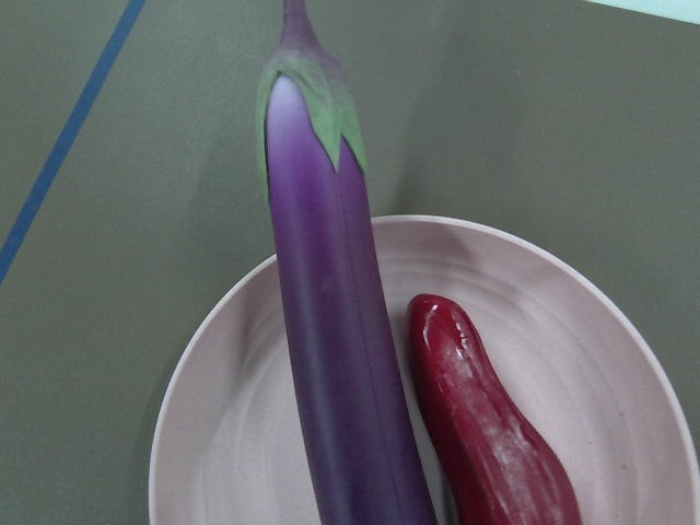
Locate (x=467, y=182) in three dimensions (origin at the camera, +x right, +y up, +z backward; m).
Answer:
(0.054, 0.038, -0.235)

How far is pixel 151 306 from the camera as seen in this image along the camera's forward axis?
0.25m

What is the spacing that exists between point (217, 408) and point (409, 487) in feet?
0.30

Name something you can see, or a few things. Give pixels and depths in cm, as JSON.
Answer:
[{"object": "purple eggplant", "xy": [328, 361], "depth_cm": 17.2}, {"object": "red chili", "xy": [481, 428], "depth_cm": 17.7}]

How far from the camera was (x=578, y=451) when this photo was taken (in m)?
0.20

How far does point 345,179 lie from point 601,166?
0.406ft

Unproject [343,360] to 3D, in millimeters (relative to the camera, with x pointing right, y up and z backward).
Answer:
(-2, -32, -172)

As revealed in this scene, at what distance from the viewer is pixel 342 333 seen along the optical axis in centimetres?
17.2

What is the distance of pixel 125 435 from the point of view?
23.9 cm

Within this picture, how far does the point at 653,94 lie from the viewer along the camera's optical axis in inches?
8.95

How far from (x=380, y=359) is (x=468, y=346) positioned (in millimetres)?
36

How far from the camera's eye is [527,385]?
0.21 m

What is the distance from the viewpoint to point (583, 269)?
21.7 centimetres

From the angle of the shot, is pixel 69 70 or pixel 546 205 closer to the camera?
pixel 546 205

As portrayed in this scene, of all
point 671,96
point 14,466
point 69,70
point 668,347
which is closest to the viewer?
point 668,347

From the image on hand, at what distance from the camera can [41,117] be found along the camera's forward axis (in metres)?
0.29

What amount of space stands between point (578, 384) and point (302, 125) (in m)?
0.14

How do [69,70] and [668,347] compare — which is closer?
[668,347]
